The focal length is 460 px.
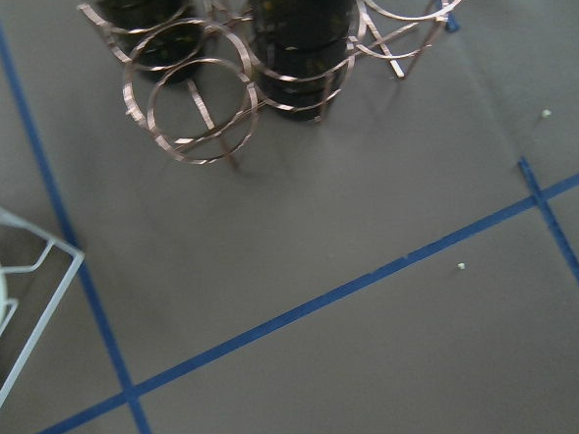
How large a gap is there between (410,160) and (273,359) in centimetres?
21.5

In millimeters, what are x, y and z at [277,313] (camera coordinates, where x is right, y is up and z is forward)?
(-10, -83, 390)

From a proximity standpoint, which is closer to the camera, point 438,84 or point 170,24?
point 170,24

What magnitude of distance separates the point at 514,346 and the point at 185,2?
0.387 m

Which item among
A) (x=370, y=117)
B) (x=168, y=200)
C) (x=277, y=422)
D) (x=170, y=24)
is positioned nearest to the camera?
(x=170, y=24)

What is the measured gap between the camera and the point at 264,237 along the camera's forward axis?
400 mm

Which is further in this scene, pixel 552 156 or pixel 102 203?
pixel 552 156

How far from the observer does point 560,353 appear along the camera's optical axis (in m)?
0.400

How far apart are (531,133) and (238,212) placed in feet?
0.932

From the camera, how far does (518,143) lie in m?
0.430

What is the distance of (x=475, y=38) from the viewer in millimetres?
446

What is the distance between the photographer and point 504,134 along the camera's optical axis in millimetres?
431

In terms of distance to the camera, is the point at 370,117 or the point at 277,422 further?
the point at 370,117

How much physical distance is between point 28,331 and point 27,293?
0.031m

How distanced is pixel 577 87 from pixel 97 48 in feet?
1.496

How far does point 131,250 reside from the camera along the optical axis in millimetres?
390

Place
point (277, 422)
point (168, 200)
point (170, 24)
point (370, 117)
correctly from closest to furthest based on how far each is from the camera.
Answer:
point (170, 24) < point (277, 422) < point (168, 200) < point (370, 117)

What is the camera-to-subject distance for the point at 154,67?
37.4cm

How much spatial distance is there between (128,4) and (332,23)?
0.462 feet

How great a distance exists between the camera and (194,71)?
413mm

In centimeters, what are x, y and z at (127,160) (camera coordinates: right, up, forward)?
(-14.4, 5.0, 40.3)

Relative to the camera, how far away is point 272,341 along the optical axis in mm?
385

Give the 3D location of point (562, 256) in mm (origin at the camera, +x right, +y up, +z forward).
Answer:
(246, -36, 415)
